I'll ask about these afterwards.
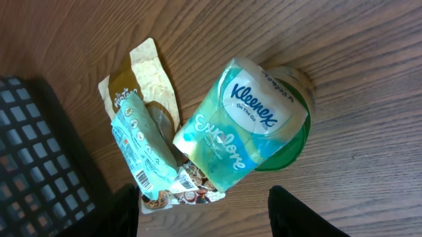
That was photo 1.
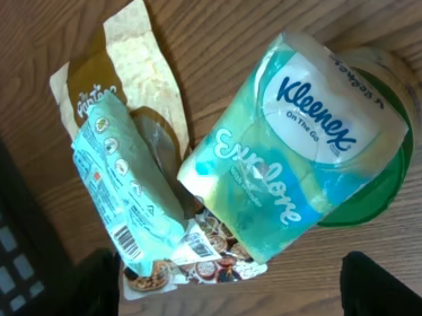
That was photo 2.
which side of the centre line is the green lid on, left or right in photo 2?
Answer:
Right.
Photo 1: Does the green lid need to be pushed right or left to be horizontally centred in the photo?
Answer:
Left.
